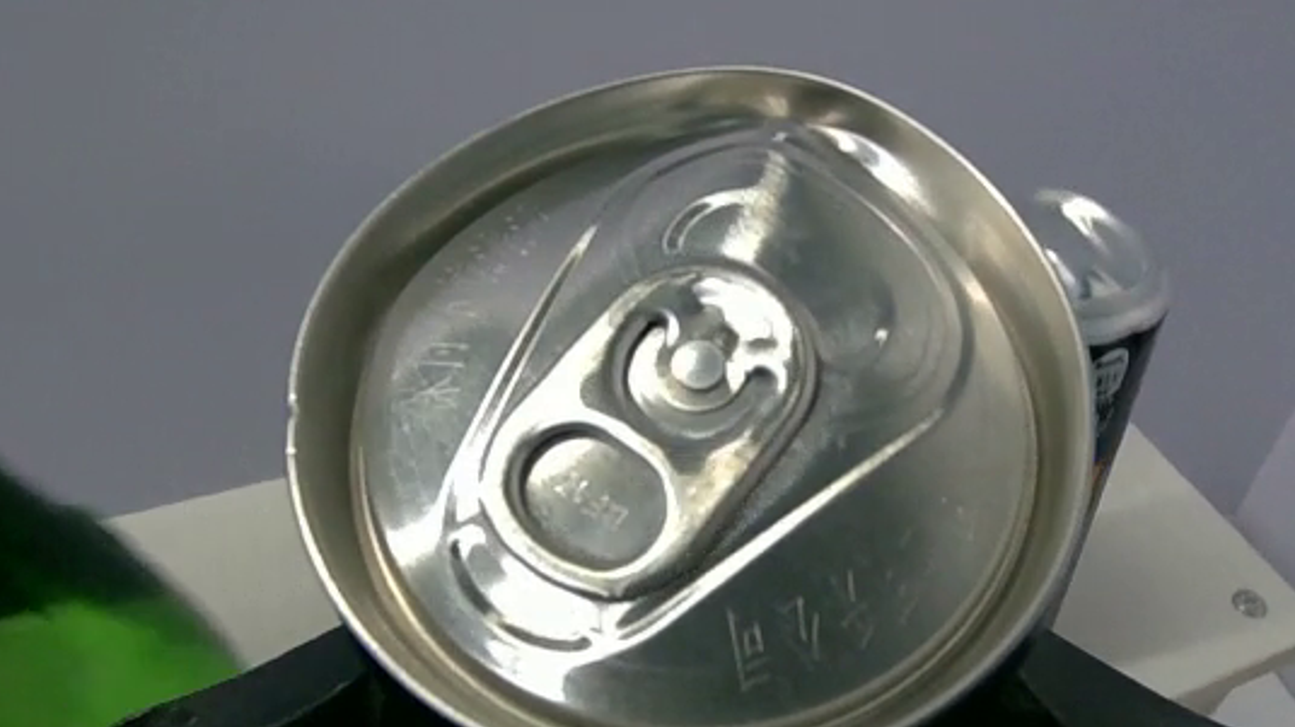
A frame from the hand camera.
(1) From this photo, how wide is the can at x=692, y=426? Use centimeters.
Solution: 8.8 centimeters
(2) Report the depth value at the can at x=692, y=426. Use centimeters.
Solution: 10.1 centimeters
